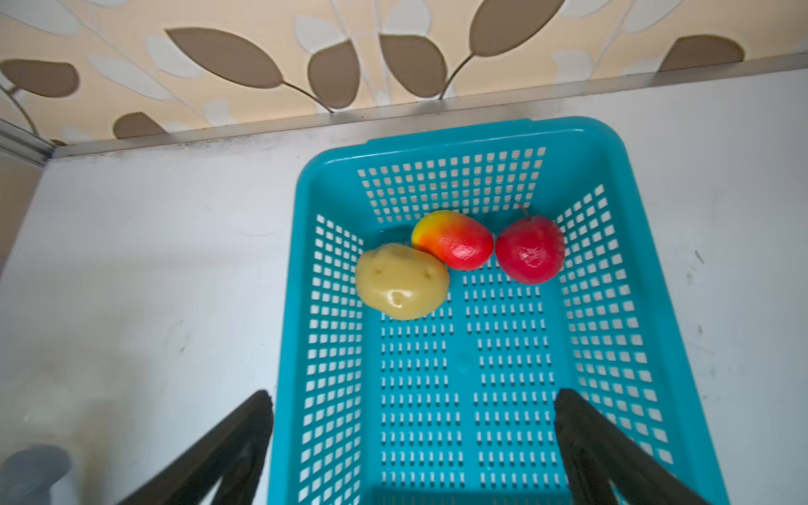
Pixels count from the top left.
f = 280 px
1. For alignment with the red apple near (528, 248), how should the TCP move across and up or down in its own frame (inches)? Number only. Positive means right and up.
(4.1, -1.1)
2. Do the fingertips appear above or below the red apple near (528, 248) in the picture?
below
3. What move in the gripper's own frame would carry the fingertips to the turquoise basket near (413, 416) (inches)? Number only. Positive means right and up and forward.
(0.1, -6.8, 4.5)
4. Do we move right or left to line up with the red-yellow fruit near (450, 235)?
right
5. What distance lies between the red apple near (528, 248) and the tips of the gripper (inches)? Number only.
7.7
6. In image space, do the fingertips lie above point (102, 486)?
yes
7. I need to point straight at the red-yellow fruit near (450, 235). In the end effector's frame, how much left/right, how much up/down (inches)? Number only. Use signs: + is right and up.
(1.5, -1.1)
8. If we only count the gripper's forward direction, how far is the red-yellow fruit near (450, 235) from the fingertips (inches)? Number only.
7.4
